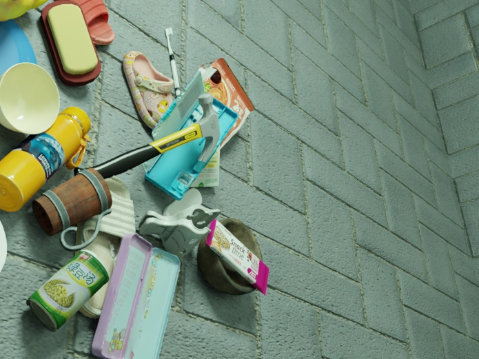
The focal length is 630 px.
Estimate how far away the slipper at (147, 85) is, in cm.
136.7
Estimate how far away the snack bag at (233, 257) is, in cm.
130.5
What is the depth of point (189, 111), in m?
1.258
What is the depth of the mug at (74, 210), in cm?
105.3
